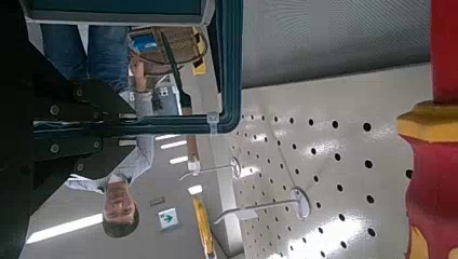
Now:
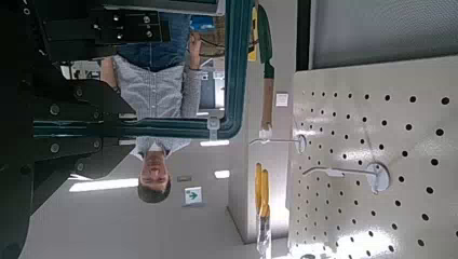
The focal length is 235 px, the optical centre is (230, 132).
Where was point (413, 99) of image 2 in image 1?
[311, 122]
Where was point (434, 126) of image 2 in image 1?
[333, 151]
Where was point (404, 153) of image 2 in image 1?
[315, 178]
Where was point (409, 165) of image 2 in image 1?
[322, 191]
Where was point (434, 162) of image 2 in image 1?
[340, 188]
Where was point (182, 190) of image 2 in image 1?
[156, 215]
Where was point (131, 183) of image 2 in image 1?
[98, 220]
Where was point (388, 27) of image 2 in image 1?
[284, 45]
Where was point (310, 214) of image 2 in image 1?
[258, 239]
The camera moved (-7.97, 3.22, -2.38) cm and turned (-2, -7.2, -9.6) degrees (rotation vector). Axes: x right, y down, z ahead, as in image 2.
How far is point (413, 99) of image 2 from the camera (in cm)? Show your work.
Match in image 1: (311, 122)
Lens distortion: small
Corrected for the turn = (311, 122) rotated by (2, 7.2, 9.6) degrees = (347, 130)
Parallax in x = 347 - 413 = -66 px
Pixels from centre = 347 - 230 = 117 px
Depth = (focal length * move right - pixels from centre * move ahead) / parallax = (235 * (-7.97) - 117 * (-2.38)) / (-66) = (-1872.95 - (-278.46)) / (-66) = -1594.49 / (-66) = 24.2 cm
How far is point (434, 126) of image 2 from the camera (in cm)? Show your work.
Match in image 1: (333, 151)
Lens distortion: small
Corrected for the turn = (333, 151) rotated by (2, 7.2, 9.6) degrees = (366, 164)
Parallax in x = 366 - 434 = -68 px
Pixels from centre = 366 - 230 = 136 px
Depth = (focal length * move right - pixels from centre * move ahead) / parallax = (235 * (-7.97) - 136 * (-2.38)) / (-68) = (-1872.95 - (-323.68)) / (-68) = -1549.27 / (-68) = 22.8 cm
